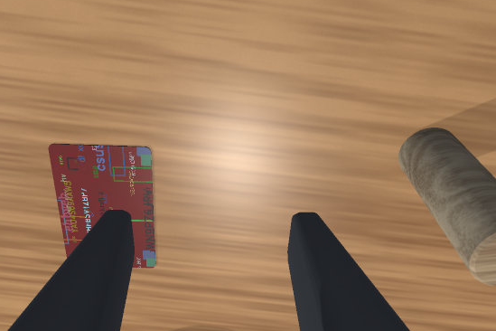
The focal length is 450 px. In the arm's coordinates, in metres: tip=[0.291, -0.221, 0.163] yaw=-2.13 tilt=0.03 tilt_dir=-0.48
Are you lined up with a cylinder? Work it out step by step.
Cylinder: at (455, 195)
Going straight down, the gripper lands at: (213, 54)
Error right in the picture ≈ 0.100 m
Error up in the picture ≈ -0.043 m
Picture right, in the arm's axes = (cos(yaw), sin(yaw)) = (cos(-2.13), sin(-2.13)) = (-0.531, -0.848)
Picture up, in the arm's axes = (-sin(yaw), cos(yaw)) = (0.848, -0.531)
Move = error right × picture right + error up × picture up = 0.100 × (-0.531, -0.848) + (-0.043) × (0.848, -0.531) = (-0.090, -0.062) m
Target = tip + move = (0.291, -0.221) + (-0.090, -0.062) = (0.201, -0.283) m
Length of the move = √((-0.090)² + (-0.062)²) = 0.109 m
Lined up (within 0.02 m)? 0.109 ≥ 0.02, so no
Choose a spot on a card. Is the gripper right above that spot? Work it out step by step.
Card: at (102, 189)
Going straight down, the gripper lands at: (213, 54)
Error right in the picture ≈ -0.061 m
Error up in the picture ≈ -0.077 m
Picture right, in the arm's axes = (cos(yaw), sin(yaw)) = (cos(-2.13), sin(-2.13)) = (-0.531, -0.848)
Picture up, in the arm's axes = (-sin(yaw), cos(yaw)) = (0.848, -0.531)
Move = error right × picture right + error up × picture up = -0.061 × (-0.531, -0.848) + (-0.077) × (0.848, -0.531) = (-0.033, 0.093) m
Target = tip + move = (0.291, -0.221) + (-0.033, 0.093) = (0.258, -0.128) m
Length of the move = √((-0.033)² + 0.093²) = 0.099 m
Lined up (within 0.02 m)? 0.099 ≥ 0.02, so no
